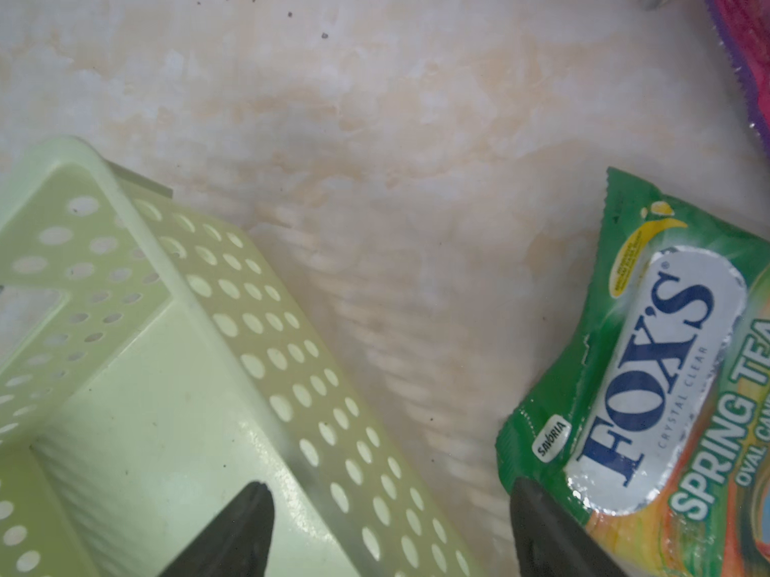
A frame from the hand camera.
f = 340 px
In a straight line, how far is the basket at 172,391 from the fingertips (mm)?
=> 157 millimetres
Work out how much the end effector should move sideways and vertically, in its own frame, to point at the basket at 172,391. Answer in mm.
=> left 125 millimetres and down 42 millimetres
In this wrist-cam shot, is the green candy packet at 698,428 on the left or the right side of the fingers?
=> right
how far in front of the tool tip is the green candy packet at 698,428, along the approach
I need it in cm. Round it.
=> 3 centimetres
